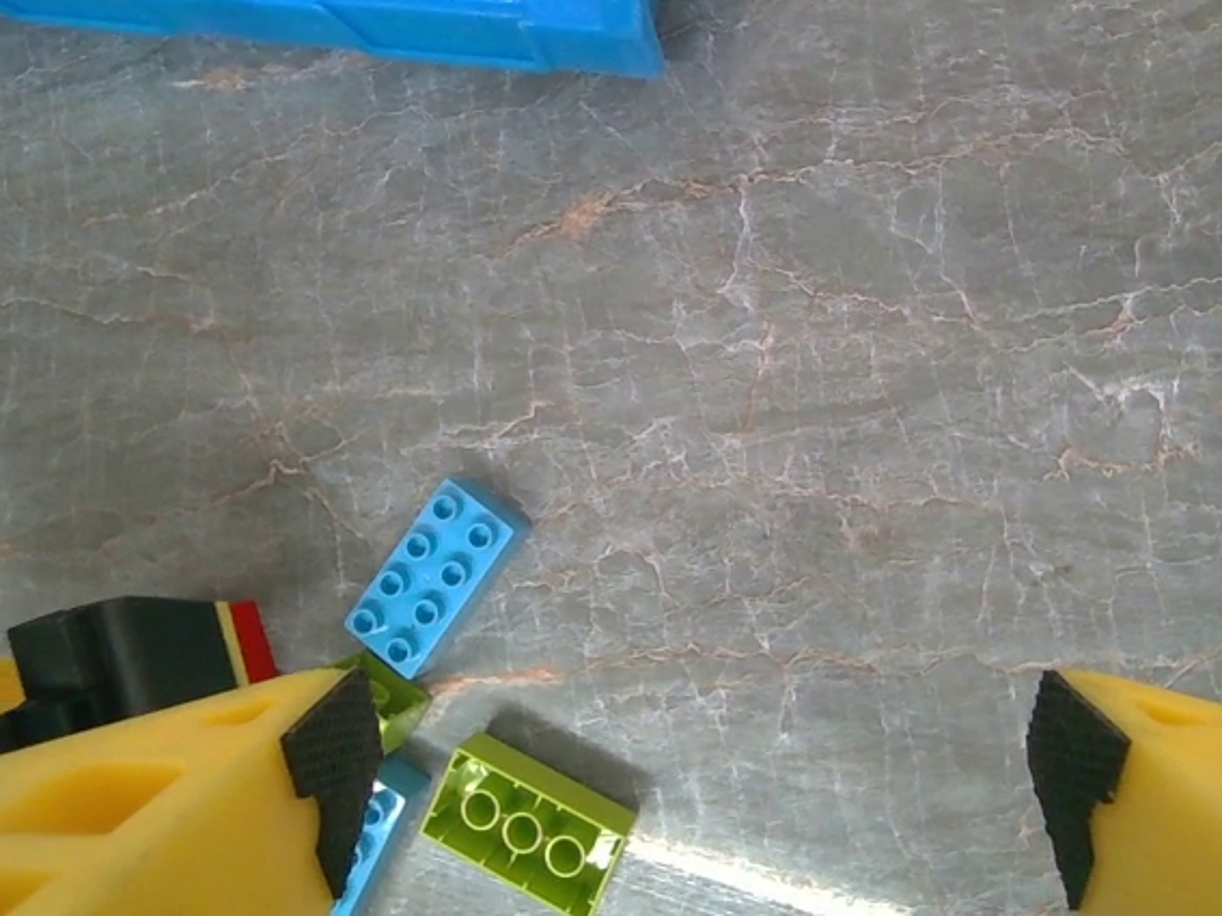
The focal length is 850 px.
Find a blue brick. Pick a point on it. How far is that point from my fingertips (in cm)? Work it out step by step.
Where the fingertips would meet: at (701, 708), depth ≈ 9.3 cm
Blue brick: at (466, 533), depth ≈ 28.7 cm
Ahead = object depth − fingertip depth = 28.7 − 9.3 = 19.4 cm
Right of the fingertips ≈ -7.9 cm
Down from the fingertips ≈ 1.3 cm
Total distance = √(ahead² + right² + down²) = √(19.4² + (-7.9)² + 1.3²) = 21.0 cm
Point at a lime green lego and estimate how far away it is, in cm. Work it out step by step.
Pixel: (505, 809)
Edges: (445, 780), (610, 869)
Size in the image = √((610 − 445)² + (869 − 780)²) = 187 px
True size ≈ 6.3 cm
Distance = focal length × true size ÷ size in the image = 850 × 6.3 ÷ 187 = 28.6 cm
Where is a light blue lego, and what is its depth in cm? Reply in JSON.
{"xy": [399, 781], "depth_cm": 29.1}
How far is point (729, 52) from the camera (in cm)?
31.5
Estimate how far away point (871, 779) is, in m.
0.282
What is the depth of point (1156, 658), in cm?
27.4
